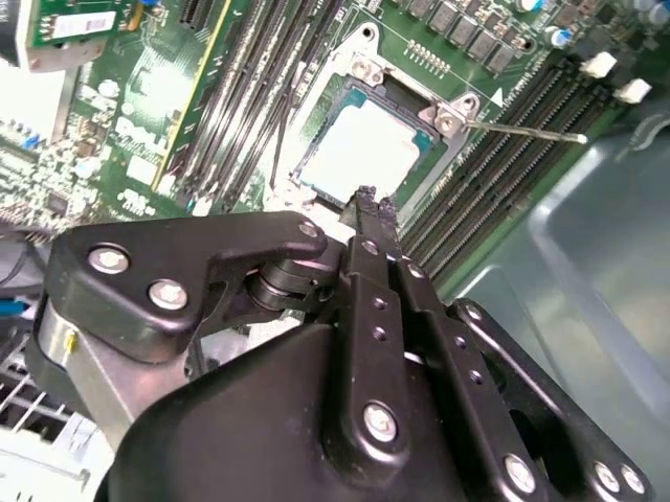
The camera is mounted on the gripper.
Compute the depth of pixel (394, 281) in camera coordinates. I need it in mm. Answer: 121 millimeters
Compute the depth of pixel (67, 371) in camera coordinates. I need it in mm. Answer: 71 millimeters
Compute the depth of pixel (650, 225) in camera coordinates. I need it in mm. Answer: 156 millimeters
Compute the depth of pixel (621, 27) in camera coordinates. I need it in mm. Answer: 172 millimeters
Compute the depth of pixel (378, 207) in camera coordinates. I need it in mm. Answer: 157 millimeters
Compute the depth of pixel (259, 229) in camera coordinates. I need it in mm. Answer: 102 millimeters
